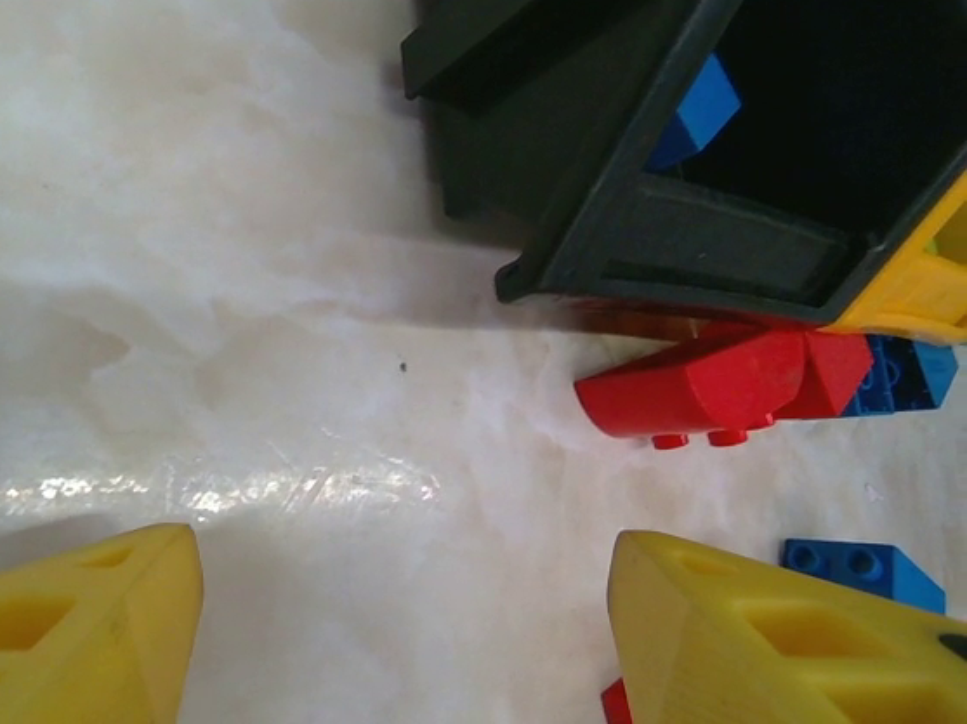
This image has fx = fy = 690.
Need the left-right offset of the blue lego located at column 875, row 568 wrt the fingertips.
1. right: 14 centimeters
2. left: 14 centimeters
1. right: 14 centimeters

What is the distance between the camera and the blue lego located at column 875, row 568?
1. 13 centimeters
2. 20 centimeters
2. 20 centimeters

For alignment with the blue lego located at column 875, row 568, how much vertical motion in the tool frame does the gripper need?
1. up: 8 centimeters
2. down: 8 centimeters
2. down: 8 centimeters

